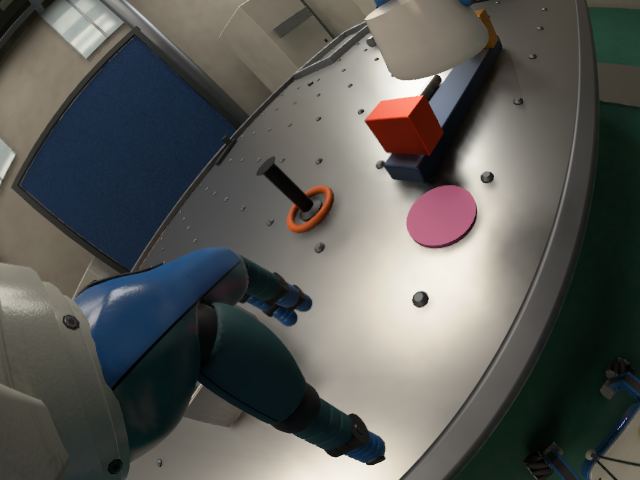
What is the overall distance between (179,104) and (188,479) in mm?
3596

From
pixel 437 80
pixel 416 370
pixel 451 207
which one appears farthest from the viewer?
pixel 437 80

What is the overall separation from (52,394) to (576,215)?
36.6 cm

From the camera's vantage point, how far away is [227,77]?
3.707 m

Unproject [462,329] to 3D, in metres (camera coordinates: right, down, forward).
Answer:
(0.159, 0.100, 0.275)

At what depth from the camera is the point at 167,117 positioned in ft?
9.292

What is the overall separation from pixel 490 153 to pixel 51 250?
4.957 metres

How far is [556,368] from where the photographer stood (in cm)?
68.4

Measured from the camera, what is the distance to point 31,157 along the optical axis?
1929 millimetres

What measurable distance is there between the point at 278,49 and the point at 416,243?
3302mm

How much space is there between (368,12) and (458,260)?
2781 millimetres

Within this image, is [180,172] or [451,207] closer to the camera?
[451,207]

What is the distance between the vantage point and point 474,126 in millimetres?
437

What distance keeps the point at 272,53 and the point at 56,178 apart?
304.5 centimetres

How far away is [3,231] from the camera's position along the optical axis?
2250 millimetres

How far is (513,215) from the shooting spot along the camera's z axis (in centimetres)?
30.4

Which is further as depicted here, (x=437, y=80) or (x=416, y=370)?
(x=437, y=80)

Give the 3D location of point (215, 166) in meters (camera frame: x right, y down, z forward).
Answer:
(-0.687, -0.483, 1.715)

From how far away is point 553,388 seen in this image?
65.2 cm

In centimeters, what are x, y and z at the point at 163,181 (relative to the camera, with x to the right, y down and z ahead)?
(-192.2, -71.8, 302.7)

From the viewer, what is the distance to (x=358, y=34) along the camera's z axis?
149.5 centimetres

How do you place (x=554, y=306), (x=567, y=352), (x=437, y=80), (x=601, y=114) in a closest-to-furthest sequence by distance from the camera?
1. (x=554, y=306)
2. (x=437, y=80)
3. (x=567, y=352)
4. (x=601, y=114)

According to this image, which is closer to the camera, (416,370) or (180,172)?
(416,370)
